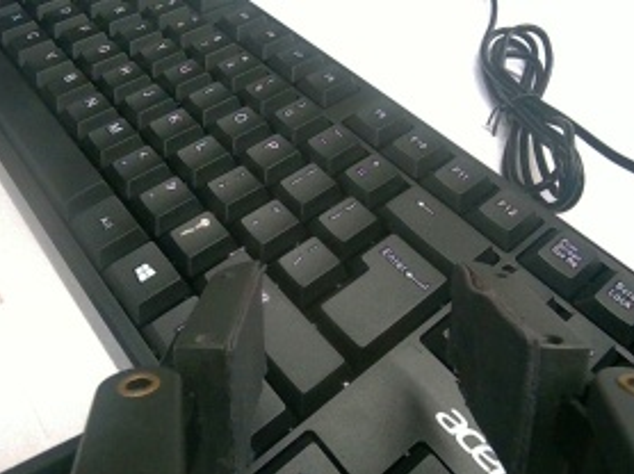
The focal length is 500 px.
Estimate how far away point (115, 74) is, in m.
0.191
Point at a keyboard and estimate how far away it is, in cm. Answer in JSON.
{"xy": [201, 151], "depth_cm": 16.6}
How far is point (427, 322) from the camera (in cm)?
13.6
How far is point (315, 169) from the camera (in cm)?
16.2
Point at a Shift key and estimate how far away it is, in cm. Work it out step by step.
Pixel: (372, 313)
Edge pixels: (360, 277), (408, 332)
Apparent span = sqrt((408 - 360)^2 + (332 - 277)^2) = 73 px
Physical span: about 2.0 cm
Distance = focal length * physical span / apparent span = 500 * 2.0 / 73 = 13.7 cm
